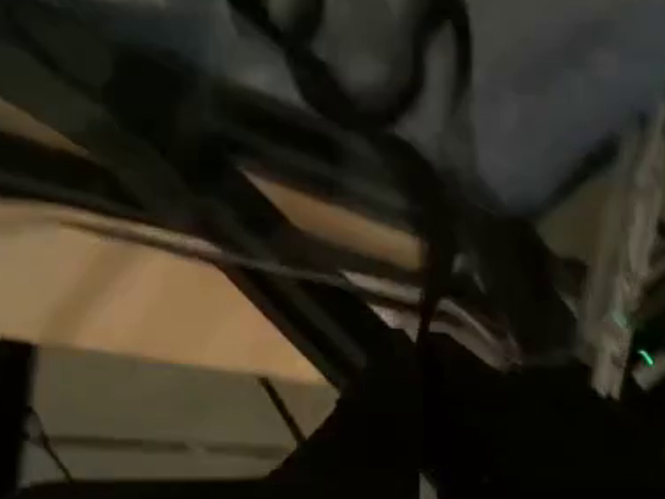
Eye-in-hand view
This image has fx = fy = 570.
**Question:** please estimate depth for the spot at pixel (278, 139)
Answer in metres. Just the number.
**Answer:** 0.231

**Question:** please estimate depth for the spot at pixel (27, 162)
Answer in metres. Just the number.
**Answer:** 0.210

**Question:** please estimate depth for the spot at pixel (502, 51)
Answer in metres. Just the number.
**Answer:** 0.230

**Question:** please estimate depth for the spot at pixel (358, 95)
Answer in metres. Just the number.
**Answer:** 0.235

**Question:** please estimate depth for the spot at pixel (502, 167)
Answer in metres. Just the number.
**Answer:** 0.284

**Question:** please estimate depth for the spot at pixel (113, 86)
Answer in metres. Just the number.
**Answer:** 0.185

